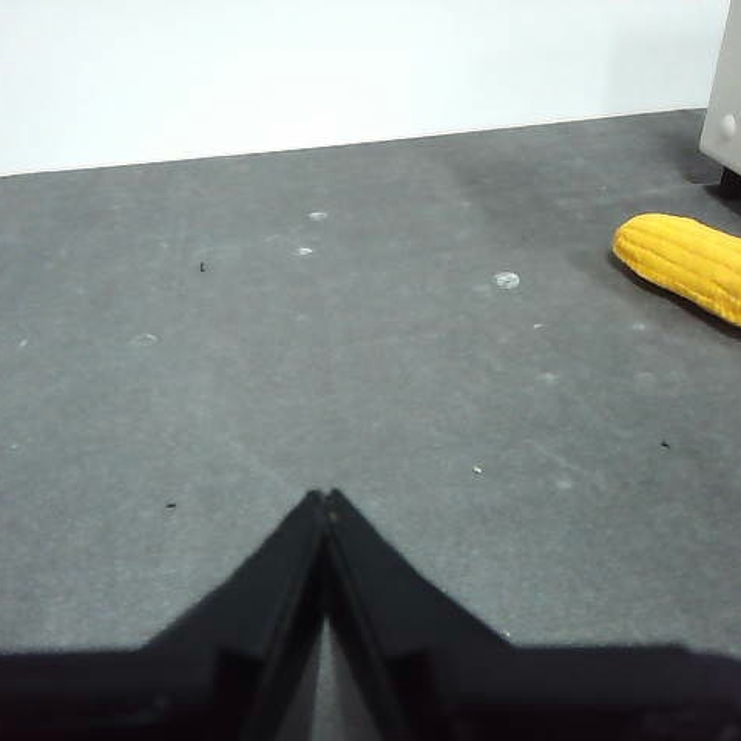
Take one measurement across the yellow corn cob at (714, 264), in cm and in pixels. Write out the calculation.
Real span ≈ 4.3 cm
Opposite edges: (700, 307), (725, 234)
Span in pixels = √((725 − 700)² + (307 − 234)²) = 77 px
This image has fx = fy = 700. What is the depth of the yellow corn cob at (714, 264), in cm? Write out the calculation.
Distance = focal length × real span ÷ span in pixels = 700 × 4.3 ÷ 77 = 39.1 cm
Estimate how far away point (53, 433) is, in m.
0.347
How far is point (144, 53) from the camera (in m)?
0.671
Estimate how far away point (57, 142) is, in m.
0.710
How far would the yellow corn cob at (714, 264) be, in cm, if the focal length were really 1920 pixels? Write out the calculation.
Distance = focal length × real span ÷ span in pixels = 1920 × 4.3 ÷ 77 = 107.2 cm
